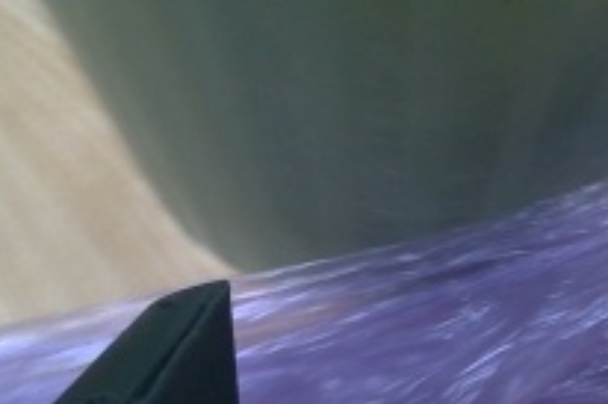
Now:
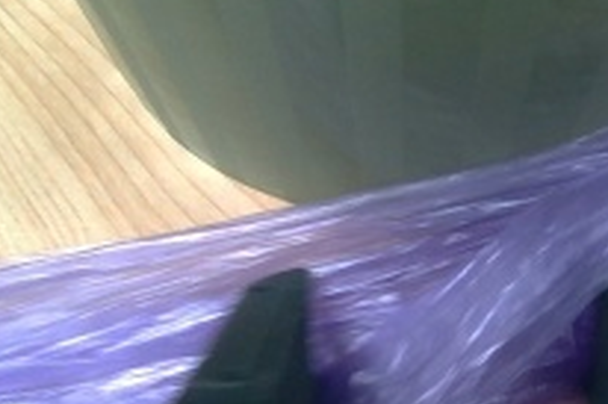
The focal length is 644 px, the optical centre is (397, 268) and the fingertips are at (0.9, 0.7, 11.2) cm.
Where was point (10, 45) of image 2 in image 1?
[56, 159]
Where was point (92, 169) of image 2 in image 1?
[123, 260]
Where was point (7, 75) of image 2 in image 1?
[54, 183]
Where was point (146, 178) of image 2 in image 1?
[164, 266]
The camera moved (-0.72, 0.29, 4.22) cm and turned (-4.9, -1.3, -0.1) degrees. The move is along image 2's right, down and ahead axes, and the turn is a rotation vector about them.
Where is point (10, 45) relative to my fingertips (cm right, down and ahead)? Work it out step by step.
Match in image 1: (56, 159)
Lens distortion: small
Without the rotation = (56, 159) rotated by (4.9, 1.3, 0.1) degrees = (69, 102)
Parallax in x = 69 − 10 = 59 px
Pixels from centre = 69 − 397 = -328 px
Depth = (focal length × move right − pixels from centre × move ahead) ÷ parallax = (644 × (-0.72) − (-328) × 4.22) ÷ 59 = (-463.68 − (-1384.16)) ÷ 59 = 920.48 ÷ 59 = 15.6 cm
Right of the camera = (x − centre x) × depth ÷ focal length = (10 − 397) × 15.6 ÷ 644 = -9.4 cm
Down from the camera = (y − centre y) × depth ÷ focal length = (45 − 268) × 15.6 ÷ 644 = -5.4 cm
From the fingertips = (right, down, depth) − fingertips = (-9.4, -5.4, 15.6) − (0.9, 0.7, 11.2) = (-10.3, -6.1, 4.4) cm
Between the fingers? no
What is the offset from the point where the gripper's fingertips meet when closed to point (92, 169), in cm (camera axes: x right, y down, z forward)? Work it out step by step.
Match in image 1: (123, 260)
Lens distortion: small
Without the rotation = (123, 260) rotated by (4.9, 1.3, 0.1) degrees = (139, 205)
Parallax in x = 139 − 92 = 47 px
Pixels from centre = 139 − 397 = -258 px
Depth = (focal length × move right − pixels from centre × move ahead) ÷ parallax = (644 × (-0.72) − (-258) × 4.22) ÷ 47 = (-463.68 − (-1088.76)) ÷ 47 = 625.08 ÷ 47 = 13.3 cm
Right of the camera = (x − centre x) × depth ÷ focal length = (92 − 397) × 13.3 ÷ 644 = -6.3 cm
Down from the camera = (y − centre y) × depth ÷ focal length = (169 − 268) × 13.3 ÷ 644 = -2.0 cm
From the fingertips = (right, down, depth) − fingertips = (-6.3, -2.0, 13.3) − (0.9, 0.7, 11.2) = (-7.2, -2.7, 2.1) cm
Between the fingers? no
